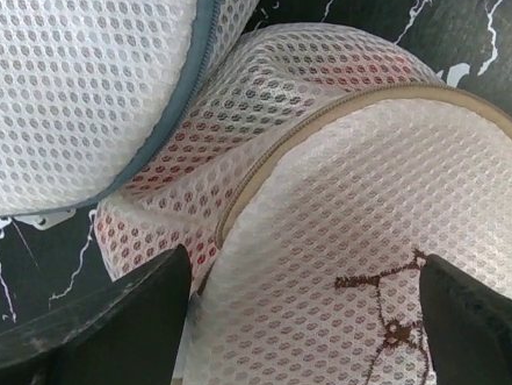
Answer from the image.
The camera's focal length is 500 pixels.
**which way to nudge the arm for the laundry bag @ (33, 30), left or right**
Left, no doubt.

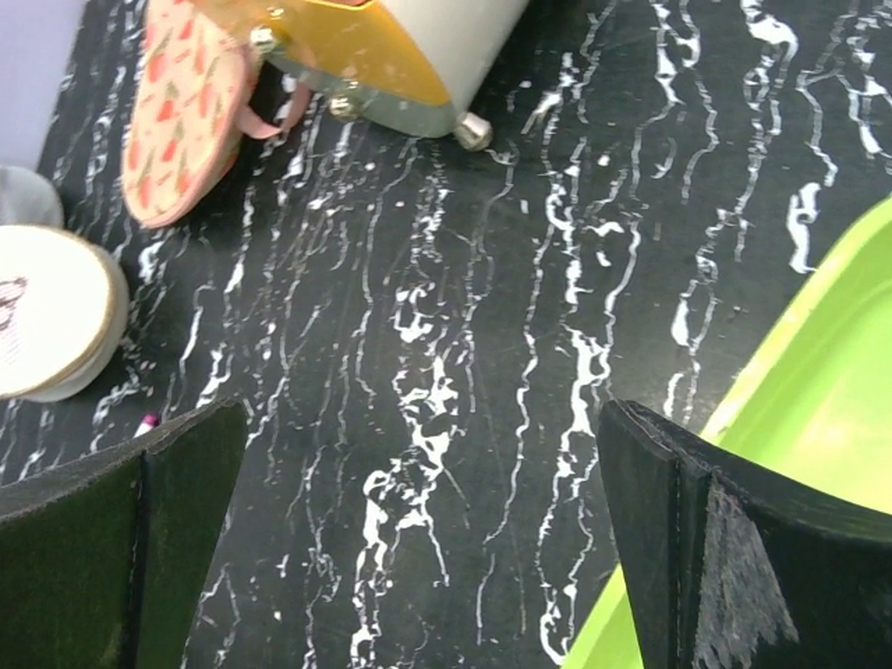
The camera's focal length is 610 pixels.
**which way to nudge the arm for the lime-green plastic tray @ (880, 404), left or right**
Right, no doubt.

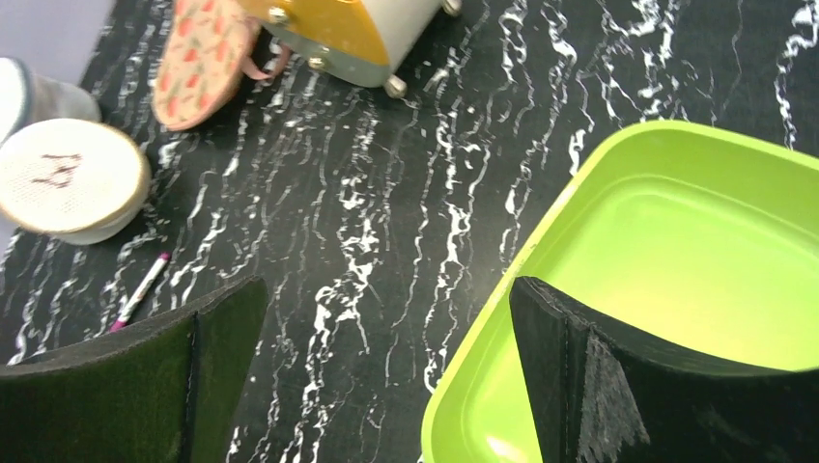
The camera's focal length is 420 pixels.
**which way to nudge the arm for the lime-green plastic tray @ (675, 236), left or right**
Right, no doubt.

